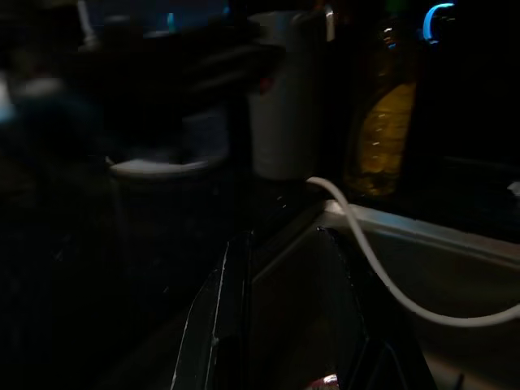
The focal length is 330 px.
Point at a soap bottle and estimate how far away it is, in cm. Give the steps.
Location: (383, 84)
Edges: (354, 94), (414, 100)
Size in pixels = √((414 − 354)² + (100 − 94)²) = 60 px
Physical size ≈ 8.0 cm
Distance from the camera = focal length × physical size ÷ size in pixels = 330 × 8.0 ÷ 60 = 44.0 cm
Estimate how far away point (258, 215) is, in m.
0.400
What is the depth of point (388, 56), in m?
0.406
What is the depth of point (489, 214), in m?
0.399
